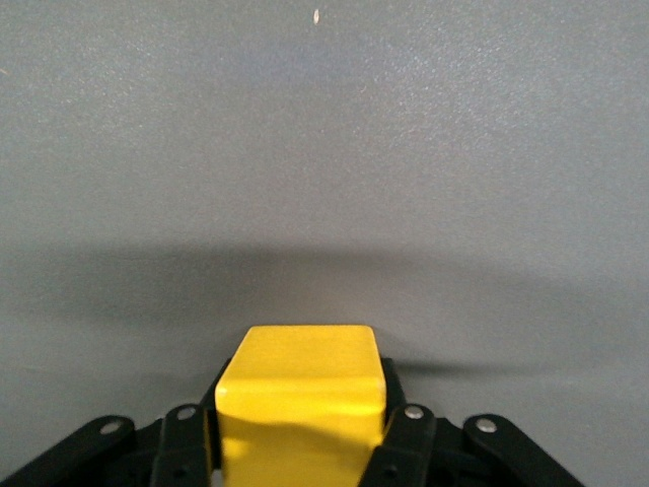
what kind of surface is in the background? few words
plain grey, slightly speckled surface

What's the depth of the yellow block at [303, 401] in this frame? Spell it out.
Eleven centimetres

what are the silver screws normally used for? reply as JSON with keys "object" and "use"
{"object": "silver screws", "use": "fastening parts together"}

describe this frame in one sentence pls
A smooth yellow block-shaped object sits between black gripper parts at the bottom of the frame, with a plain grey surface behind it.

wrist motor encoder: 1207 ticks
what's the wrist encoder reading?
The wrist motor encoder reads 1207 ticks.

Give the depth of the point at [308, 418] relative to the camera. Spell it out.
Eleven centimetres

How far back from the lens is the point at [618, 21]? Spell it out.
Fourteen centimetres

